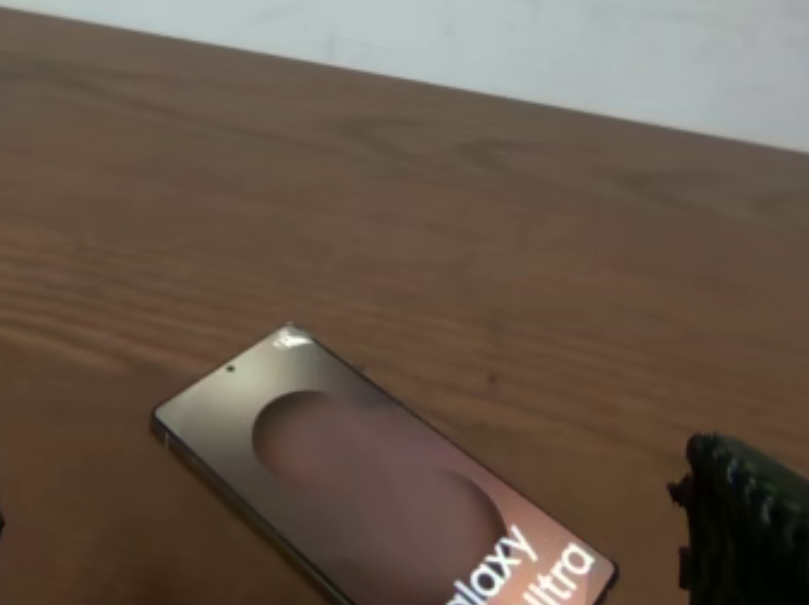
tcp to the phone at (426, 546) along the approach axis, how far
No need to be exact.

12 centimeters

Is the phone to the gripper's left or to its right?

Right

